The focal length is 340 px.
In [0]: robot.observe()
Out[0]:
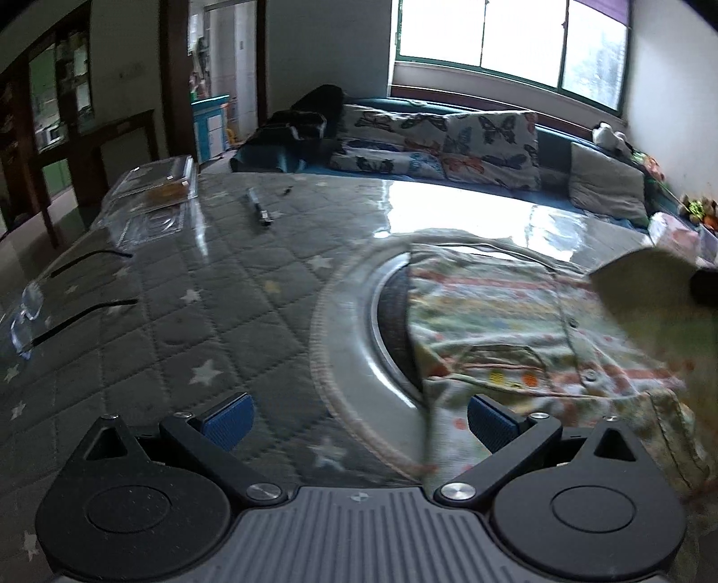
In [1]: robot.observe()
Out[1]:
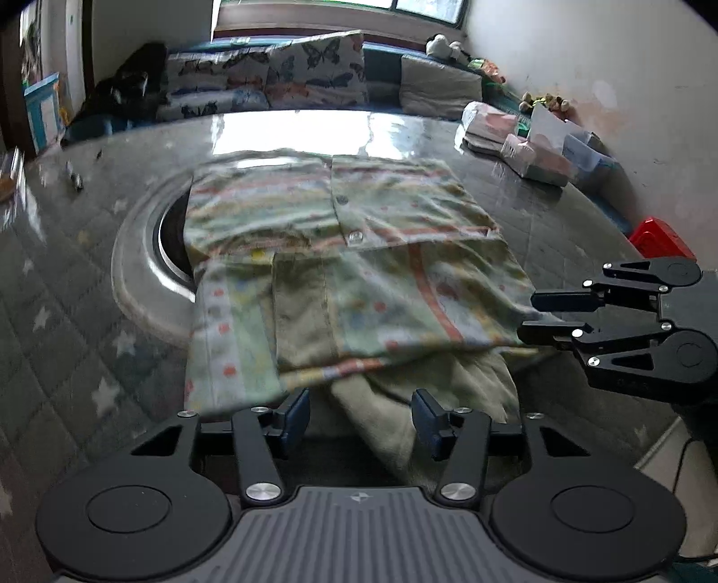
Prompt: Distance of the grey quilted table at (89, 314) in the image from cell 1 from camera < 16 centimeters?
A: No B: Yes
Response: A

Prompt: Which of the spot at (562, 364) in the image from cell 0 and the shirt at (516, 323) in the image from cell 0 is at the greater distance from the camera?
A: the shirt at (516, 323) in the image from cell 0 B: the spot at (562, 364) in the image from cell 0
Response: A

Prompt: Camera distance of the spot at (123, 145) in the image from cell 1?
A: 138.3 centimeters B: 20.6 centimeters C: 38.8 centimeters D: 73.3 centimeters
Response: C

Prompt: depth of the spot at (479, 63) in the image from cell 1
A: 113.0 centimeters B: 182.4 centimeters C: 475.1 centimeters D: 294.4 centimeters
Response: B

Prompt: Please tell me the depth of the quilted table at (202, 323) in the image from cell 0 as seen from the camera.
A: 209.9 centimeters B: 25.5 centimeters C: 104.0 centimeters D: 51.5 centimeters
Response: B

